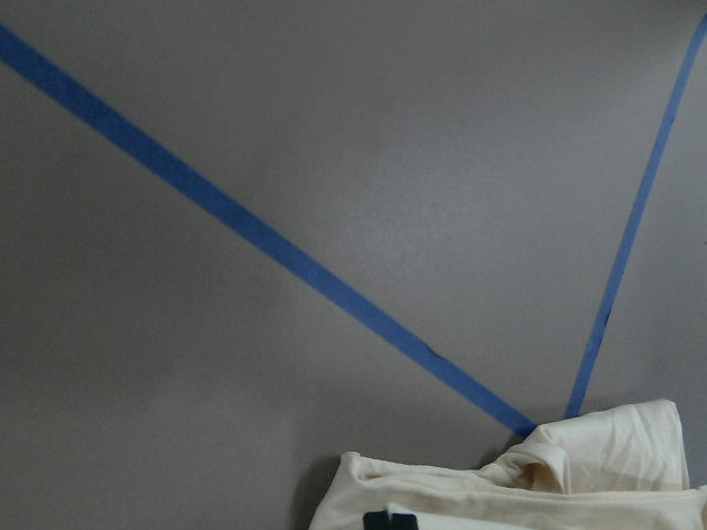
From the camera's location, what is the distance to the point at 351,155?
22.8 cm

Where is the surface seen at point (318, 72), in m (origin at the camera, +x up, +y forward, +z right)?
(0.086, 0.225, -0.016)

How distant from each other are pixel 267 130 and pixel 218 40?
4.0 centimetres

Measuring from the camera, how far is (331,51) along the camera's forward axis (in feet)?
0.75

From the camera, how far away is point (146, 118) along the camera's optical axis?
188 millimetres

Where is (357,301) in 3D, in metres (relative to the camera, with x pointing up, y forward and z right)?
(-0.015, 0.220, 0.001)

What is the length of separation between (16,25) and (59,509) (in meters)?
0.16

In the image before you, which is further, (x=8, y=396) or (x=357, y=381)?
(x=357, y=381)

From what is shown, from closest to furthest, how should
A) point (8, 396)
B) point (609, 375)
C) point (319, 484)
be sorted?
point (8, 396) → point (319, 484) → point (609, 375)

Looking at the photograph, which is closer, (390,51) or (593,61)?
(390,51)

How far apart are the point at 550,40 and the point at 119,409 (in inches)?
11.70

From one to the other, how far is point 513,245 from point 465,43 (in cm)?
10.9

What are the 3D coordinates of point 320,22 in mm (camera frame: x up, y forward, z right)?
(109, 228, -15)

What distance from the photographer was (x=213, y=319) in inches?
7.53

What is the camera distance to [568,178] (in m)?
0.29

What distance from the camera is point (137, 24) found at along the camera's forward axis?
0.19 metres

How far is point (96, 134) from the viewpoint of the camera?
0.588ft

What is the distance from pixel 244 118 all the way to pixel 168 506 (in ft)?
0.48

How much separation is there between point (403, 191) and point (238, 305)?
9.5 cm

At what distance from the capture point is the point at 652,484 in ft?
0.94

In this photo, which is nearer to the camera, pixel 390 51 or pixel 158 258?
pixel 158 258

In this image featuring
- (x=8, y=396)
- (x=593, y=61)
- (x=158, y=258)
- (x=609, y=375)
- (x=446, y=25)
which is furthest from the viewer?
(x=593, y=61)

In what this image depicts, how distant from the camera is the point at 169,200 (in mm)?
188
